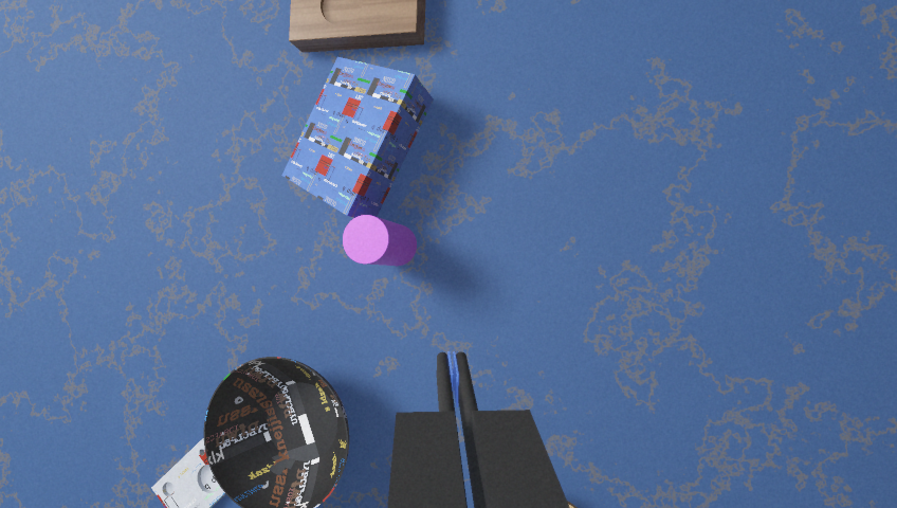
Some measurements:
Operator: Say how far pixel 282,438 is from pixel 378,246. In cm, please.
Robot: 21.6 centimeters.
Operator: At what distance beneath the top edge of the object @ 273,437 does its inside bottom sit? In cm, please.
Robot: 4.6 centimeters.
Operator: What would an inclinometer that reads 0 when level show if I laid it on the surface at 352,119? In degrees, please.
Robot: 29°.
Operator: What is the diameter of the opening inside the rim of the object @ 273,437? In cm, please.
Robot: 12.7 centimeters.
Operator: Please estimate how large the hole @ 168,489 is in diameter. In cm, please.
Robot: 1.3 centimeters.
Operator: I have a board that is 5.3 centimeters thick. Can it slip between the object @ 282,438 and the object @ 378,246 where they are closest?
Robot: Yes.
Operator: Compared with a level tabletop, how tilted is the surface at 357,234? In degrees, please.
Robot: 0°.
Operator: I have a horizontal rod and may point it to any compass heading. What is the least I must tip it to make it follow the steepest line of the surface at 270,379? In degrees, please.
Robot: 52°.
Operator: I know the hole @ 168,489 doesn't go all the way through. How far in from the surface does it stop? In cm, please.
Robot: 0.4 centimeters.
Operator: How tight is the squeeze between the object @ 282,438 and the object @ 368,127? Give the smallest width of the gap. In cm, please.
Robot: 12.4 centimeters.
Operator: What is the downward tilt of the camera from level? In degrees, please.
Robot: 77°.
